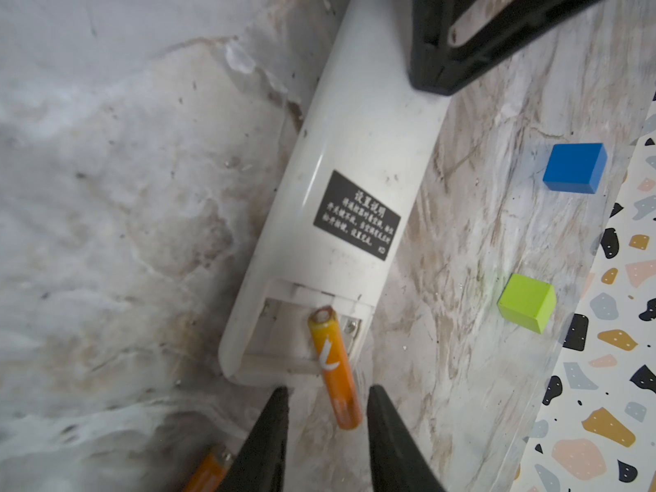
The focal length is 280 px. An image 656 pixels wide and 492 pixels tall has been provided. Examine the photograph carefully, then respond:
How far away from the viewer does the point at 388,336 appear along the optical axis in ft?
0.493

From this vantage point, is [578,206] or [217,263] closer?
[217,263]

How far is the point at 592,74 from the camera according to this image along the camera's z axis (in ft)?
0.806

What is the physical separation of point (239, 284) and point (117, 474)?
0.063 m

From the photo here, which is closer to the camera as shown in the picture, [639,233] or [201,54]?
[201,54]

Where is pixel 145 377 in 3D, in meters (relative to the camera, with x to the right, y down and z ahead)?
(-0.054, 0.036, 0.082)

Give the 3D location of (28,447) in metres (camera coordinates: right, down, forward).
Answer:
(-0.075, 0.047, 0.070)

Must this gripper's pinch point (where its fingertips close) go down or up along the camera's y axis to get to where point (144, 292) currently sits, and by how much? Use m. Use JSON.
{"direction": "up", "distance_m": 0.037}

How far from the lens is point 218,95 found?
0.077 metres

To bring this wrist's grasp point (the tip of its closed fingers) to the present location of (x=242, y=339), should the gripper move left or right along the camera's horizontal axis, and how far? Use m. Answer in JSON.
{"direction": "left", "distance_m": 0.024}

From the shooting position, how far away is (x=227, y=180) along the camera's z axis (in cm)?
8.3

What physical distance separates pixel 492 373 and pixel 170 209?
0.998 feet

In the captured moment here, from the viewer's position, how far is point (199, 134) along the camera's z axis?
7.6 cm

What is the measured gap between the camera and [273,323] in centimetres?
8.6

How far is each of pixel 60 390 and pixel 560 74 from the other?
0.316 meters

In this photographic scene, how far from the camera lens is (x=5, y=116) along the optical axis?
0.055 metres

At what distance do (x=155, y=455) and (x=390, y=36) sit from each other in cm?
14.4

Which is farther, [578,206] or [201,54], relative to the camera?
[578,206]

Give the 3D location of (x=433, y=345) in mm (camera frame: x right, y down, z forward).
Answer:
(70, 61, 183)

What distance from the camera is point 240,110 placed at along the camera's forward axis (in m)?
0.081

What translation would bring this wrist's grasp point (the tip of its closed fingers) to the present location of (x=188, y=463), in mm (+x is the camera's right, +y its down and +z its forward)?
(-48, 21, 2)

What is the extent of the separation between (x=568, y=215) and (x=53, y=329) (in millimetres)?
403

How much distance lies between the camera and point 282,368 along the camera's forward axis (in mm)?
91

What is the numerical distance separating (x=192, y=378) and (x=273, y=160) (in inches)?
2.81

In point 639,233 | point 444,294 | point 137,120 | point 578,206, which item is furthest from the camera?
point 639,233

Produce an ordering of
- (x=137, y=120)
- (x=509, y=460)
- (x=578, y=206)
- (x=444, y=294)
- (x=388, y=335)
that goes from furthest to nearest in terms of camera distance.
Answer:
(x=509, y=460)
(x=578, y=206)
(x=444, y=294)
(x=388, y=335)
(x=137, y=120)

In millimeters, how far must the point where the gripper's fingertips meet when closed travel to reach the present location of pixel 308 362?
13
